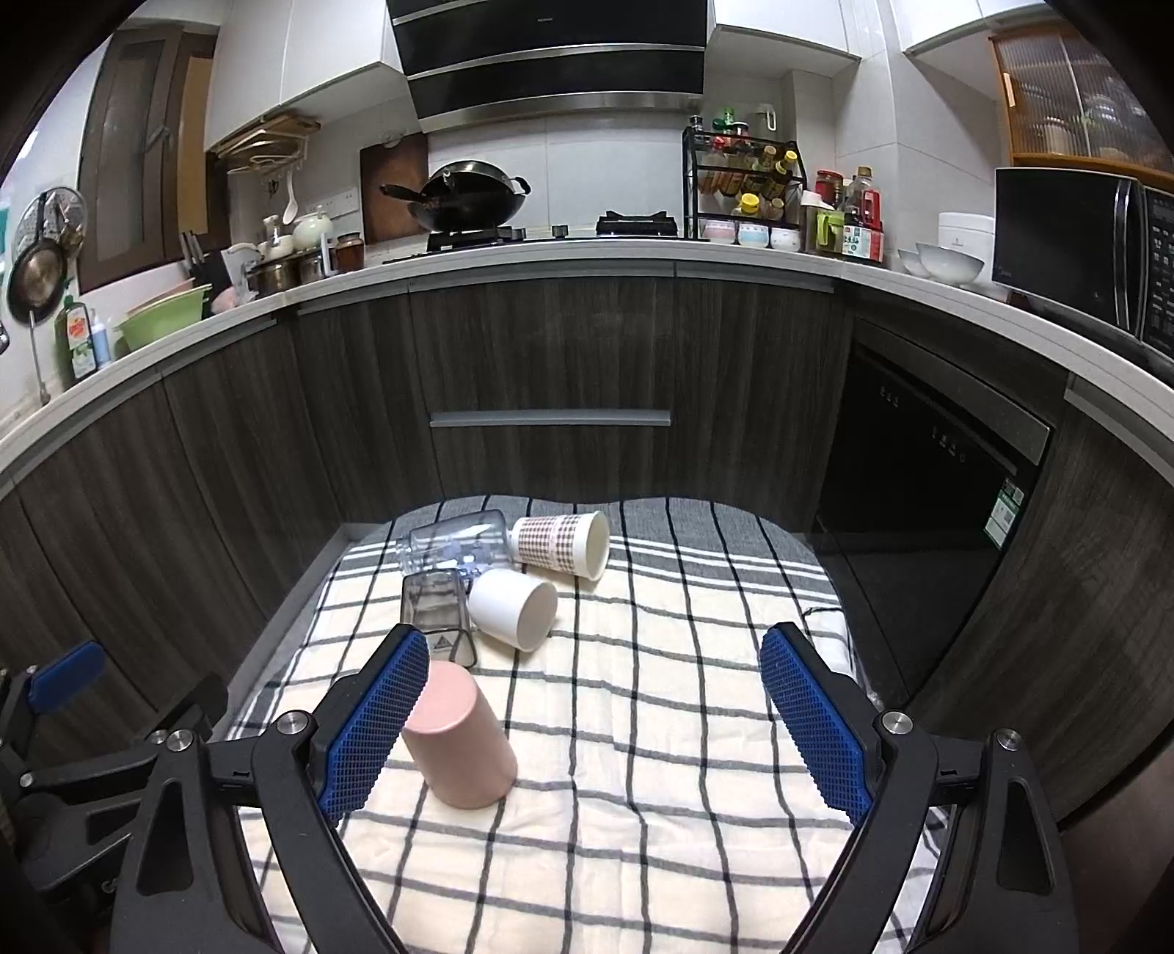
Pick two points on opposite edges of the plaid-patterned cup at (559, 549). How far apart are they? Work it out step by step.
True size ≈ 5.9 cm
Edges: (558, 516), (560, 571)
Apparent size = sqrt((560 - 558)^2 + (571 - 516)^2) = 55 px
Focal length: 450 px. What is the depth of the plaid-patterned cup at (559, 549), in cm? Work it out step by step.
Depth = focal length * true size / apparent size = 450 * 5.9 / 55 = 48.3 cm
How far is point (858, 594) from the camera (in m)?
0.861
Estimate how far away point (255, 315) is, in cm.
79.0
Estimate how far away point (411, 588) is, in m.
0.424
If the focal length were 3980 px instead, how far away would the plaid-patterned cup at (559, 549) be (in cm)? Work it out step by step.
Depth = focal length * true size / apparent size = 3980 * 5.9 / 55 = 426.9 cm
